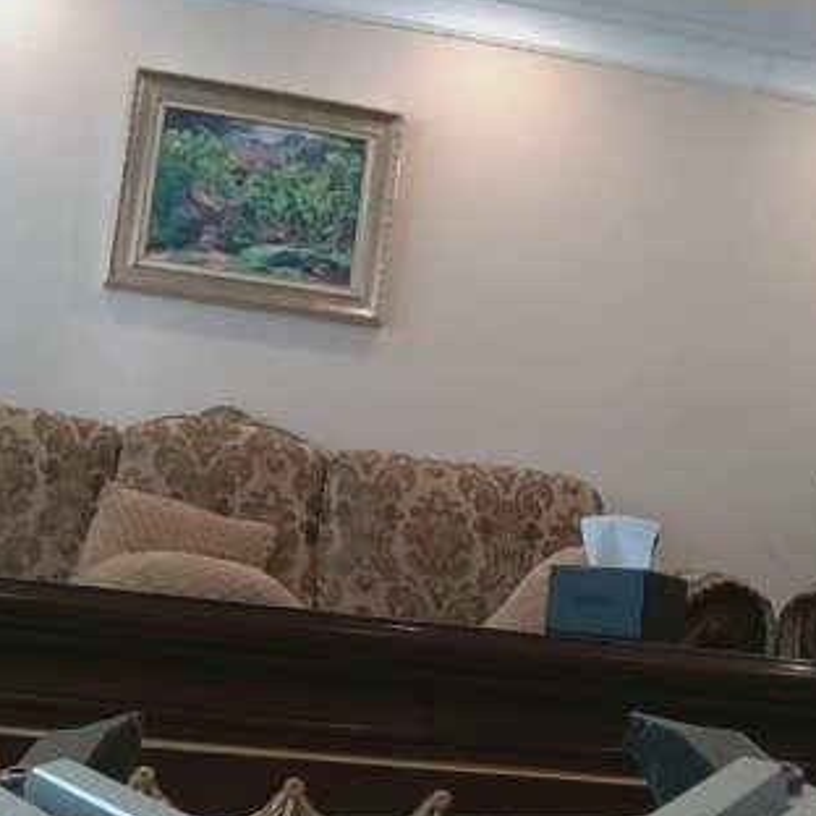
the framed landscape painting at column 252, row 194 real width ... 78.4 centimeters
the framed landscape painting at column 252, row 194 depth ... 299.6 centimeters
